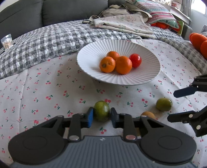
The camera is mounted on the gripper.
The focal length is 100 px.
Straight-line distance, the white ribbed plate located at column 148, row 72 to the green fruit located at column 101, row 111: 14.3 cm.
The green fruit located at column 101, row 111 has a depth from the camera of 13.9 cm.
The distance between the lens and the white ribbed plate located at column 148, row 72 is 20.2 cm.
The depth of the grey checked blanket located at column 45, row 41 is 27.3 cm.
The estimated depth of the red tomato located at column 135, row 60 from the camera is 22.1 cm.
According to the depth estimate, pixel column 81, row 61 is 21.2 cm from the camera.
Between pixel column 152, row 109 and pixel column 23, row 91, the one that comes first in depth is pixel column 152, row 109.
